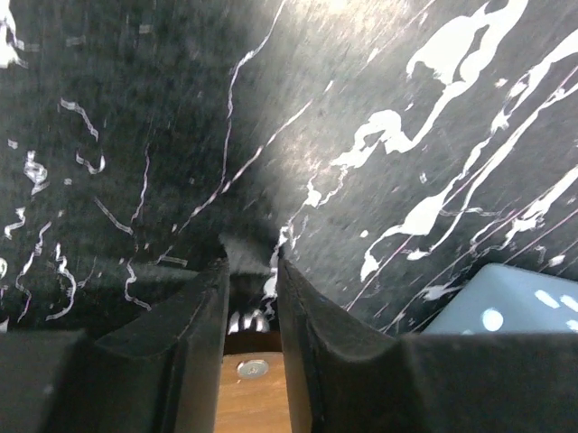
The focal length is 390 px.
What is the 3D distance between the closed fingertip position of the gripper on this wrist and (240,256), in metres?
0.006

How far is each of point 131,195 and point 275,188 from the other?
0.047 m

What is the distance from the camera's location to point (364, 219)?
0.148 metres

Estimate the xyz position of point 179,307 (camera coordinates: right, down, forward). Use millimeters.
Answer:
(-27, 22, 92)

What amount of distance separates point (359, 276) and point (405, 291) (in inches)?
1.04

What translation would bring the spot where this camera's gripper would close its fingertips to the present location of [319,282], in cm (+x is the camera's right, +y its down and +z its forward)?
(2.7, 0.9, 1.6)

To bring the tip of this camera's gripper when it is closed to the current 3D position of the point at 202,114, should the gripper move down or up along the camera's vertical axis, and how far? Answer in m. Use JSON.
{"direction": "up", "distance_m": 0.049}

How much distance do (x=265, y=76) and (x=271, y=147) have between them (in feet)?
0.073

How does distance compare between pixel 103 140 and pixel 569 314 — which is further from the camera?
pixel 569 314

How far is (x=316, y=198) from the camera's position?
138mm

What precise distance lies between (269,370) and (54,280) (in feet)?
0.288

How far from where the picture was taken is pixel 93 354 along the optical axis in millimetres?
34

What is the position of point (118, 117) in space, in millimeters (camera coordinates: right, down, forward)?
(-48, -28, 106)

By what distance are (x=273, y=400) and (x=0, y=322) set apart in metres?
0.115

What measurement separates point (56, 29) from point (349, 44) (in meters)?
0.075

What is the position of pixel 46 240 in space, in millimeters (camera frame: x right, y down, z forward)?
(-82, 8, 125)

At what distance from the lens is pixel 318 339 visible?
75 millimetres

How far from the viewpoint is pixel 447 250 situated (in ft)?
0.549

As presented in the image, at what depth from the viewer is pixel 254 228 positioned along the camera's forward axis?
140mm

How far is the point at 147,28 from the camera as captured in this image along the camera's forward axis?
9.5 cm

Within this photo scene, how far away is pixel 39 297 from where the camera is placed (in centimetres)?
14.0

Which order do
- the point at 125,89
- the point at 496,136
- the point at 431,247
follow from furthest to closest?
the point at 431,247, the point at 496,136, the point at 125,89

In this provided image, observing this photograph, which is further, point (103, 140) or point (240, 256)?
point (240, 256)

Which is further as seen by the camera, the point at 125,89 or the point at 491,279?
the point at 491,279

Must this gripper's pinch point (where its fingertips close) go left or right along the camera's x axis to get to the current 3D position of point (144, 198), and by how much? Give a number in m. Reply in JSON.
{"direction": "left", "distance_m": 0.032}

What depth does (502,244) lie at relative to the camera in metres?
0.172

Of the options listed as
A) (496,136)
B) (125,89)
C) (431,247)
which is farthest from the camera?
(431,247)
